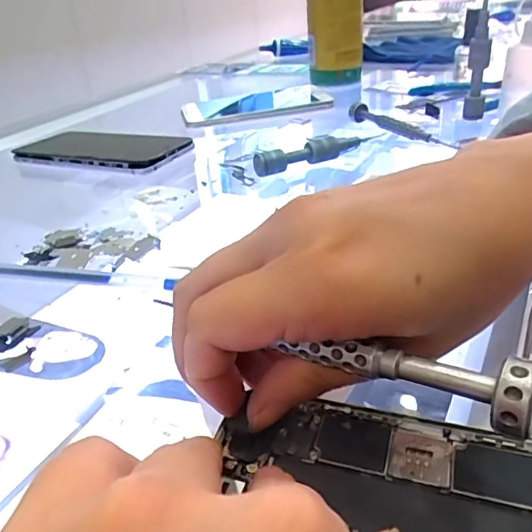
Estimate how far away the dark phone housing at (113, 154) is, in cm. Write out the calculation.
Opposite edges: (18, 147), (179, 155)
Physical size parallel to the image plane: about 14.2 cm
Apparent size = sqrt((179 - 18)^2 + (155 - 147)^2) = 161 px
Focal length: about 510 px
Depth = focal length * physical size / apparent size = 510 * 14.2 / 161 = 45.0 cm
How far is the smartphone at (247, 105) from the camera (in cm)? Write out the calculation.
Opposite edges: (182, 117), (329, 95)
Physical size parallel to the image plane: about 15.6 cm
Apparent size = sqrt((329 - 182)^2 + (117 - 95)^2) = 149 px
Depth = focal length * physical size / apparent size = 510 * 15.6 / 149 = 53.4 cm
